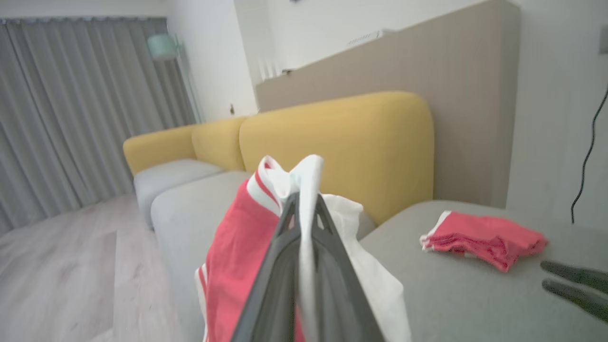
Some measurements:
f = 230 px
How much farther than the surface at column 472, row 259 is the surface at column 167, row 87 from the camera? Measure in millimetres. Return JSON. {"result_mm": 2598}
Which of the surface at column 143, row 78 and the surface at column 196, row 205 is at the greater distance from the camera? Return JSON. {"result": "surface at column 143, row 78"}
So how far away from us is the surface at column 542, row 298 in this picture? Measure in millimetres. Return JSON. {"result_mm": 306}
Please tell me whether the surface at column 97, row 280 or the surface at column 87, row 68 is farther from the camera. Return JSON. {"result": "surface at column 87, row 68"}
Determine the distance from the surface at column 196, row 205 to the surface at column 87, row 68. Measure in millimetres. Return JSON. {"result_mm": 2873}
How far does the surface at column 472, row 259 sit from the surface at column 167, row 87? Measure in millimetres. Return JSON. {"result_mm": 3606}
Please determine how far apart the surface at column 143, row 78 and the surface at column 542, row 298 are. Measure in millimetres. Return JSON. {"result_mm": 3732}
